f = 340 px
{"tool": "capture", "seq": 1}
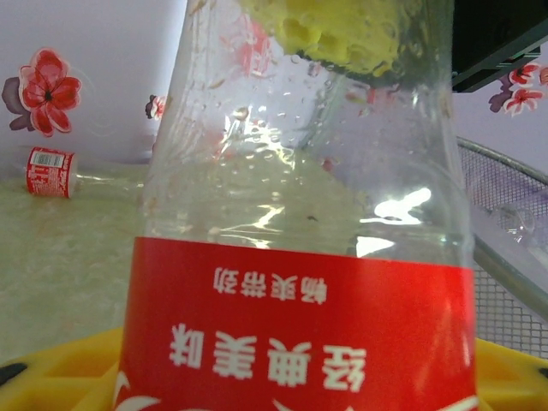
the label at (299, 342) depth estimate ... 5.0 cm
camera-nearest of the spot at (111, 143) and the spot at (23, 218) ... The spot at (23, 218)
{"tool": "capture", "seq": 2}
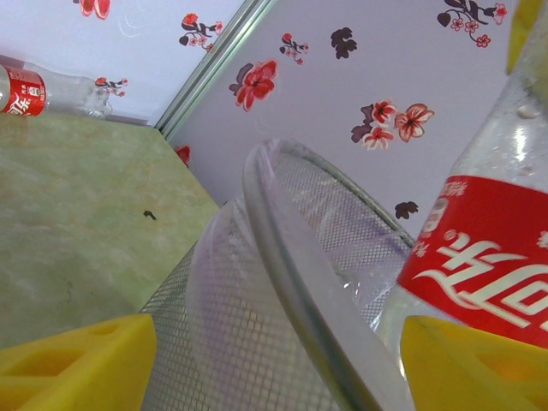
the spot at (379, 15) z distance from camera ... 60.4 cm
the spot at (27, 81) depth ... 44.0 cm
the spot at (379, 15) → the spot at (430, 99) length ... 18.0 cm
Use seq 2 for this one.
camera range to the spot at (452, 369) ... 6.7 cm
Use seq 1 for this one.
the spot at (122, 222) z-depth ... 46.5 cm
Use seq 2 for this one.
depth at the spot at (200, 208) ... 64.1 cm
